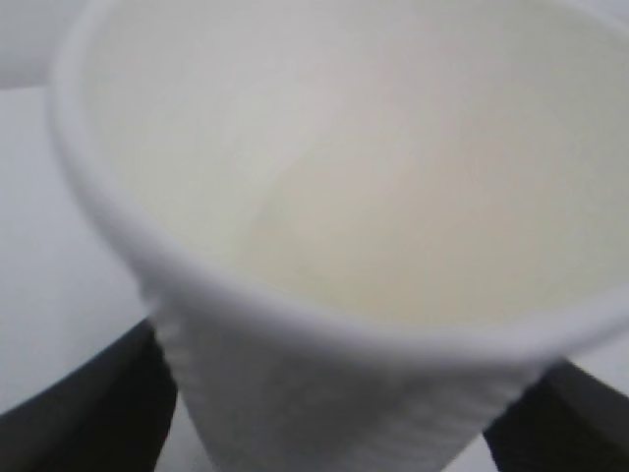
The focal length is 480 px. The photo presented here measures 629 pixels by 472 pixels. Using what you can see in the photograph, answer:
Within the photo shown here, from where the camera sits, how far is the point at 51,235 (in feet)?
0.621

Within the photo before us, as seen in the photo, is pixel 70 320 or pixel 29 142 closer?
pixel 70 320

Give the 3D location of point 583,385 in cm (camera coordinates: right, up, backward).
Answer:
(4.6, -2.8, -8.3)

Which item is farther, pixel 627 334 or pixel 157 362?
pixel 627 334

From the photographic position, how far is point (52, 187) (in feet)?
0.688

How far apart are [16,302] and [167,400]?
0.087 metres

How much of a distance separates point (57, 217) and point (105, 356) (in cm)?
12.2

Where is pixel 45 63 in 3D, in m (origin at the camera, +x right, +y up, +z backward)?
(-0.155, 0.090, -0.281)

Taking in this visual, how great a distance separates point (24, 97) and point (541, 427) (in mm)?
280

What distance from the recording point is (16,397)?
0.141 metres

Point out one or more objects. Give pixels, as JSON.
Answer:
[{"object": "cup", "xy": [344, 217]}]

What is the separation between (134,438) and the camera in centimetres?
9.5

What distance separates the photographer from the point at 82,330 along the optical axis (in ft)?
0.525

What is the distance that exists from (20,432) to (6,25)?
26.1cm

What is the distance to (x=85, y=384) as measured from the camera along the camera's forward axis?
8.5 centimetres

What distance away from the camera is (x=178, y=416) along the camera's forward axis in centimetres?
14.1

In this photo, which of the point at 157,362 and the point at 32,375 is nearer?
the point at 157,362

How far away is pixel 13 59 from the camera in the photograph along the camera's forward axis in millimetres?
272
